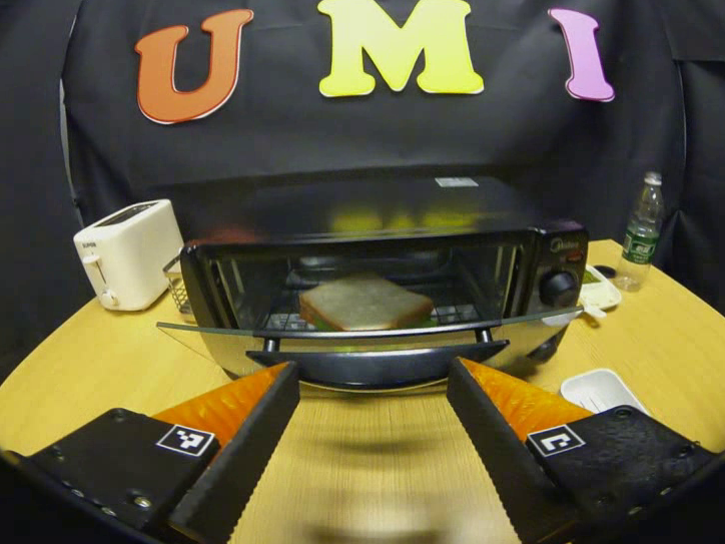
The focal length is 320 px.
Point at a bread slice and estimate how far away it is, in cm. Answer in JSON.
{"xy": [364, 303], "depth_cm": 30.1}
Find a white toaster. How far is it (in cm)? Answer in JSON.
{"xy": [130, 253], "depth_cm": 37.1}
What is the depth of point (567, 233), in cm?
21.1
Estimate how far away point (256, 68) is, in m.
0.513
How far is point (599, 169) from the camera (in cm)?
60.8
